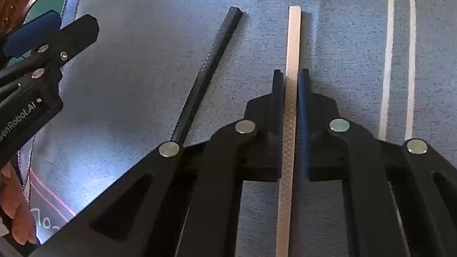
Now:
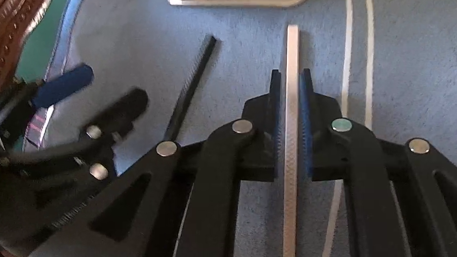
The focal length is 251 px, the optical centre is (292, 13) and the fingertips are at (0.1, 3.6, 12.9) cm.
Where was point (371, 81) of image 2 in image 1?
[414, 64]
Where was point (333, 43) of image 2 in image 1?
[373, 22]
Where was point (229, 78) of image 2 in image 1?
[256, 56]
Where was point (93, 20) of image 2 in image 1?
out of view
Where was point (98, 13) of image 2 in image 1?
out of view
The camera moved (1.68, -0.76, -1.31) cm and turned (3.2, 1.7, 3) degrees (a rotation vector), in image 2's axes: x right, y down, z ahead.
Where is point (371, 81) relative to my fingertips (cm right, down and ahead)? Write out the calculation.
Match in image 1: (414, 64)
Lens distortion: too large to triangulate
Depth by eye: about 12.8 cm
Right of the camera: about 4.3 cm
Down from the camera: about 3.7 cm
From the fingertips = (right, down, depth) - fingertips = (4.3, 3.7, 12.8) - (0.1, 3.6, 12.9) = (4.2, 0.1, -0.1) cm
Is that point where the fingertips would close? maybe
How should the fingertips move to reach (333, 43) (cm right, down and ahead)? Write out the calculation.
Match in image 1: (373, 22)
Lens distortion: small
With the camera's turn undone = (373, 22) rotated by (-3.2, -1.7, -3) degrees = (366, 32)
Shift in x = 366 - 333 = 33 px
Pixels from centre = 366 - 292 = 74 px
Depth = (focal length * move right - pixels from centre * move ahead) / shift = (251 * 1.68 - 74 * (-1.31)) / 33 = (421.68 - (-96.94)) / 33 = 518.62 / 33 = 15.7 cm
Right of the camera = (x - centre x) * depth / focal length = (333 - 292) * 15.7 / 251 = 2.6 cm
Down from the camera = (y - centre y) * depth / focal length = (43 - 13) * 15.7 / 251 = 1.9 cm
From the fingertips = (right, down, depth) - fingertips = (2.6, 1.9, 15.7) - (0.1, 3.6, 12.9) = (2.5, -1.7, 2.8) cm
Is that point where the fingertips would close? no
